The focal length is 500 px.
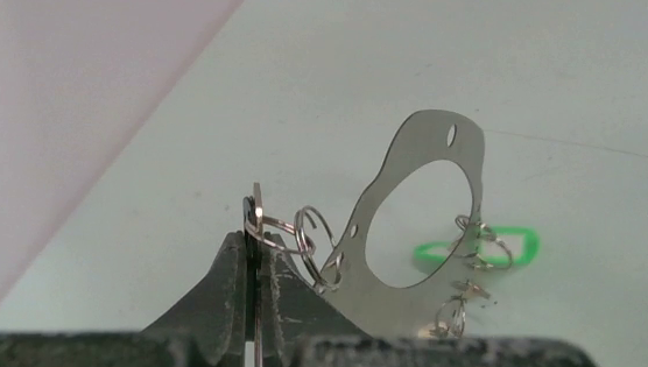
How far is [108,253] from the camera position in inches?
20.66

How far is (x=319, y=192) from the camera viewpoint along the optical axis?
431mm

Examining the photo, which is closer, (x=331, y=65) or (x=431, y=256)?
(x=431, y=256)

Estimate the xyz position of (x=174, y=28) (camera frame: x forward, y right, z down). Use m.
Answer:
(0.654, -0.202, -0.209)

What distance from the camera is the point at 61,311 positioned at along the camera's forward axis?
20.03 inches

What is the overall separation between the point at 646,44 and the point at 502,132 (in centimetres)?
10.8

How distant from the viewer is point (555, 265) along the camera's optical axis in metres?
0.313

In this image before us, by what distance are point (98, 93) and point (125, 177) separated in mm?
114

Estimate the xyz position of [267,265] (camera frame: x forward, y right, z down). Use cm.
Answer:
(11.3, -1.3, 1.8)

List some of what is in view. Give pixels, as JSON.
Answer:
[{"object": "keyring", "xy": [373, 227]}, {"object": "thin silver key", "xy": [255, 205]}]

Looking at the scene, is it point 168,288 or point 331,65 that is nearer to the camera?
point 168,288

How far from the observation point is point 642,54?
1.196 feet

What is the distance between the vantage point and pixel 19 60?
529mm

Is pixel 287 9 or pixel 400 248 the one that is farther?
pixel 287 9

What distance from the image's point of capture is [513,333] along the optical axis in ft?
0.988

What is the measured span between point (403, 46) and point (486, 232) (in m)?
0.221

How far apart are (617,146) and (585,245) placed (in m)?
0.071

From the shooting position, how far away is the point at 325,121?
479 mm
